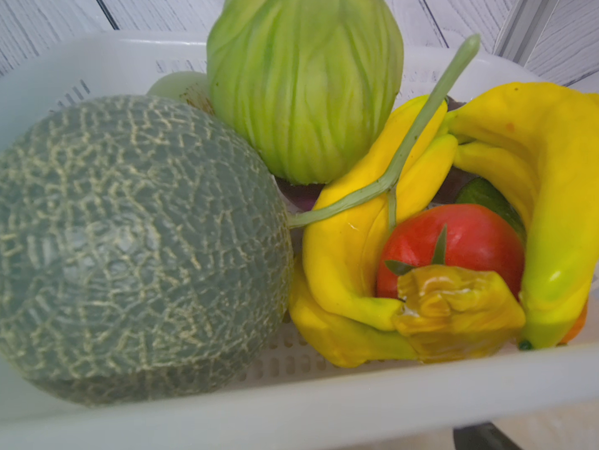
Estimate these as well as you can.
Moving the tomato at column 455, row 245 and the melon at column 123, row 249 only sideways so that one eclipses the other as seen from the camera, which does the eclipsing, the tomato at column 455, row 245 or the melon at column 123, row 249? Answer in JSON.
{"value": "the melon"}
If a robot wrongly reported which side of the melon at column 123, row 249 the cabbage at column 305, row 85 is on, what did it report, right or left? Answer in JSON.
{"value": "left"}
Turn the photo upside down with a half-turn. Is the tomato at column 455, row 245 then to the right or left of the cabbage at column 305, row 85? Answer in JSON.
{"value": "left"}
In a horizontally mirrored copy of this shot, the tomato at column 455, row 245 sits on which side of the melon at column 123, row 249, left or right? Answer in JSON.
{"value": "left"}
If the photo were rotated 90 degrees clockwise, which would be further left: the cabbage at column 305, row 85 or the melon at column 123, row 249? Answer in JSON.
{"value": "the melon"}
